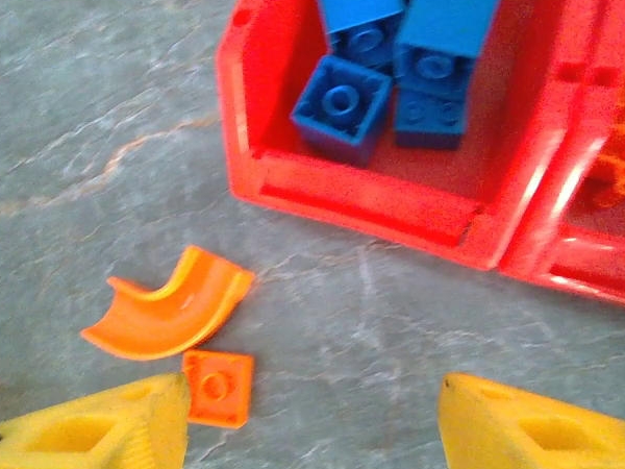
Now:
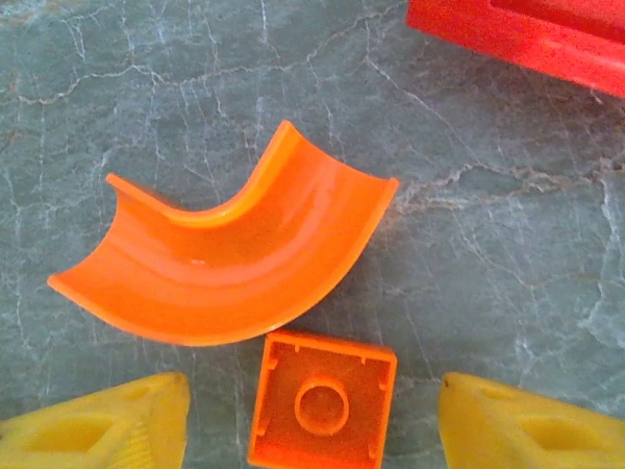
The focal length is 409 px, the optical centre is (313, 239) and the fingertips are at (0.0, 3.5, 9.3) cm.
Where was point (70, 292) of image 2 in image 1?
[93, 339]
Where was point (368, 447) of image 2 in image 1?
[236, 407]
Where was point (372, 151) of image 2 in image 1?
[243, 252]
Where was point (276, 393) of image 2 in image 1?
[192, 381]
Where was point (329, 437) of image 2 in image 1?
[218, 402]
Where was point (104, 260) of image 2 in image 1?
[110, 320]
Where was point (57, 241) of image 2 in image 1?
[87, 312]
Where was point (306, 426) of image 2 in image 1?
[206, 397]
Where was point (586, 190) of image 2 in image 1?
[352, 263]
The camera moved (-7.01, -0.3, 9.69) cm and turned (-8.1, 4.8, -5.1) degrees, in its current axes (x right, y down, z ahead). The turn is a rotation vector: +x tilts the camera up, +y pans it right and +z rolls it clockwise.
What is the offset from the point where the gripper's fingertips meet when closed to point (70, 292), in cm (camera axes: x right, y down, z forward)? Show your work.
In image 1: (93, 339)
Lens distortion: small
Corrected for the turn = (93, 339) rotated by (8.1, -4.8, 5.1) degrees = (46, 261)
Parallax in y = 261 - 292 = -31 px
Pixels from centre = 261 - 239 = 22 px
Depth = (focal length * move down - pixels from centre * move ahead) / parallax = (409 * (-0.3) - 22 * 9.69) / (-31) = (-122.7 - 213.18) / (-31) = -335.88 / (-31) = 10.8 cm
Right of the camera = (x - centre x) * depth / focal length = (70 - 313) * 10.8 / 409 = -6.4 cm
Down from the camera = (y - centre y) * depth / focal length = (292 - 239) * 10.8 / 409 = 1.4 cm
Offset = (right, down, depth) - fingertips = (-6.4, 1.4, 10.8) - (0.0, 3.5, 9.3) = (-6.4, -2.1, 1.5) cm
Between the fingers? no
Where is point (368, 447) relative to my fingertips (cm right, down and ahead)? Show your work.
In image 1: (236, 407)
Lens distortion: small
Corrected for the turn = (236, 407) rotated by (8.1, -4.8, 5.1) degrees = (192, 337)
Parallax in x = 192 - 368 = -176 px
Pixels from centre = 192 - 313 = -121 px
Depth = (focal length * move right - pixels from centre * move ahead) / parallax = (409 * (-7.01) - (-121) * 9.69) / (-176) = (-2867.09 - (-1172.49)) / (-176) = -1694.6 / (-176) = 9.6 cm
Right of the camera = (x - centre x) * depth / focal length = (368 - 313) * 9.6 / 409 = 1.3 cm
Down from the camera = (y - centre y) * depth / focal length = (447 - 239) * 9.6 / 409 = 4.9 cm
Offset = (right, down, depth) - fingertips = (1.3, 4.9, 9.6) - (0.0, 3.5, 9.3) = (1.3, 1.4, 0.3) cm
Between the fingers? maybe
